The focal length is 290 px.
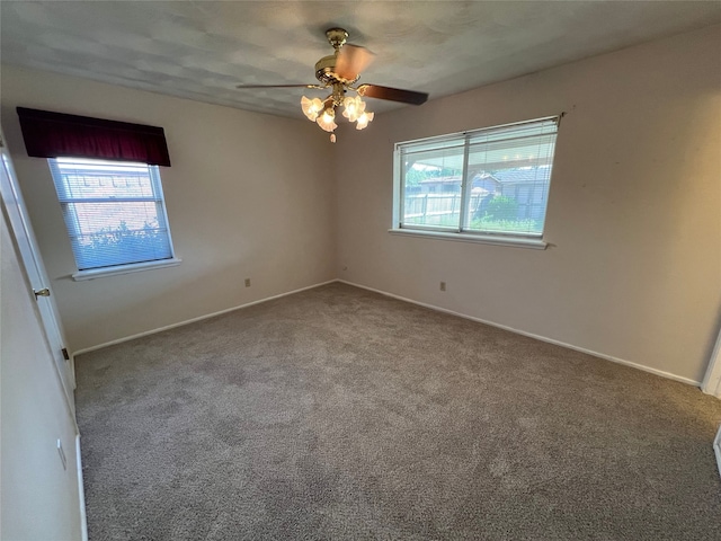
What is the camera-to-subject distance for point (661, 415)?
75.2 inches

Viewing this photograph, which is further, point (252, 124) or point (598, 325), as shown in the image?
point (252, 124)

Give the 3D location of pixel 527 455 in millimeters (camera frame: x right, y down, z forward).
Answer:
(937, 1038, 1633)

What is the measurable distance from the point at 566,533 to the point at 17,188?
398 cm

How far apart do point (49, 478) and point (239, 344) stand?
1908 millimetres

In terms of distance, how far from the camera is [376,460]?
1616 millimetres

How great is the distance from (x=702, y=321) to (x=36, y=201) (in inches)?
207

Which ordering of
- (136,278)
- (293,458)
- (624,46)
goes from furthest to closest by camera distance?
(136,278), (624,46), (293,458)

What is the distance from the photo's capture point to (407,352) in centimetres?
271

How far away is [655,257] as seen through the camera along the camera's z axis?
2.23 meters

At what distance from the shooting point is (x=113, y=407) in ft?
6.70

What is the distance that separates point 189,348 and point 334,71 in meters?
2.67

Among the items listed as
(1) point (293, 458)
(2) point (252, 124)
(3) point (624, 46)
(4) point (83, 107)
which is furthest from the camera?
(2) point (252, 124)

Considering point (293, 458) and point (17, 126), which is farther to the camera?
point (17, 126)

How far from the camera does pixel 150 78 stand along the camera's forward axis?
98.5 inches

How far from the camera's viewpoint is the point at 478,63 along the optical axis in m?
2.31

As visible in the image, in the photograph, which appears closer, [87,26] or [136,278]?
[87,26]

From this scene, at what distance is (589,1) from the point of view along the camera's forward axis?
1577mm

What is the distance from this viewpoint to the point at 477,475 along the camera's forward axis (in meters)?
1.53

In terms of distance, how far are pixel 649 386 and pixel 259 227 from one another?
13.6 ft

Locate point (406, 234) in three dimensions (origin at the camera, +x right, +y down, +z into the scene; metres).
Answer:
(0.60, -0.47, 3.83)

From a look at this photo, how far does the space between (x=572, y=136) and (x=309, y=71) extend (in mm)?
2263

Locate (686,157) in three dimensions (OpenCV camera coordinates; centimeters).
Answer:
(226, -79, 202)
